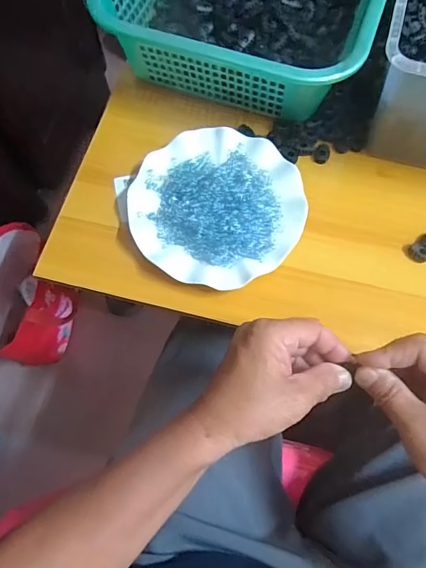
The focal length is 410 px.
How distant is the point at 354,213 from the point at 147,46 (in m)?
0.29

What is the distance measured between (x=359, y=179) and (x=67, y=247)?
1.108ft

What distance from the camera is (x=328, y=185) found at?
46.2cm

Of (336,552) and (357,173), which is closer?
(336,552)

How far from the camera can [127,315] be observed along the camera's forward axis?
902 mm

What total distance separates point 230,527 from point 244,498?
0.03 meters

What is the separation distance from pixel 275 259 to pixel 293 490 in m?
0.30

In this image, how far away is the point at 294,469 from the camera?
1.735 ft

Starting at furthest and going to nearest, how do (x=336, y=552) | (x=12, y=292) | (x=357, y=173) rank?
(x=12, y=292) → (x=357, y=173) → (x=336, y=552)

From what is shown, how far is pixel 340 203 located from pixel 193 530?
0.37 meters

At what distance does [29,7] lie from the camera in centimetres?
74.4

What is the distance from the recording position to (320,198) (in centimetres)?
45.4

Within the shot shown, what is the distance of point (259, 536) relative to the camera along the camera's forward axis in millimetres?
416

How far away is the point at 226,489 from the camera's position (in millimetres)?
427

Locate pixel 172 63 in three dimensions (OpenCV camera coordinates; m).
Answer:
(-0.045, -0.246, 0.457)

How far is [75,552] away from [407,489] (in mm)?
333

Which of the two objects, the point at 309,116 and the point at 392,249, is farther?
the point at 309,116

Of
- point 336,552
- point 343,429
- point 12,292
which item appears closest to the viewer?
point 336,552

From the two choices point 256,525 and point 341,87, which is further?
point 341,87

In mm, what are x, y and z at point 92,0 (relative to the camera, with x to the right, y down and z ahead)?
(-127, -298, 432)

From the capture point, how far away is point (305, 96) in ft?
1.49

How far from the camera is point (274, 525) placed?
0.43 m

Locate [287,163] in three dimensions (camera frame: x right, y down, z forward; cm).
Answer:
(8.1, -13.0, 44.4)
